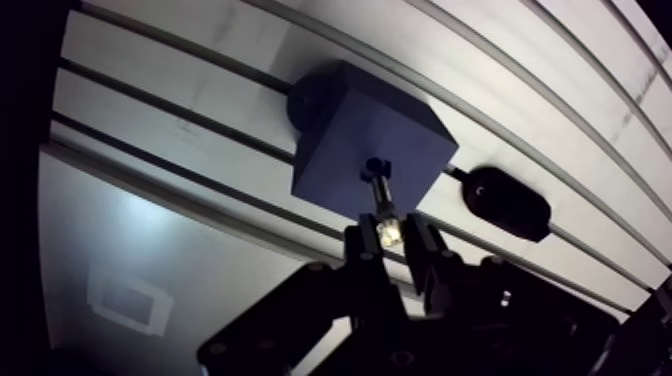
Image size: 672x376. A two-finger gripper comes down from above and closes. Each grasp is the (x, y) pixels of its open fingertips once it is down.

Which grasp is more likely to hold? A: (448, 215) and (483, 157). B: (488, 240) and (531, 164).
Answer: B

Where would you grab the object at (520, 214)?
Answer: [[493, 230], [527, 176]]

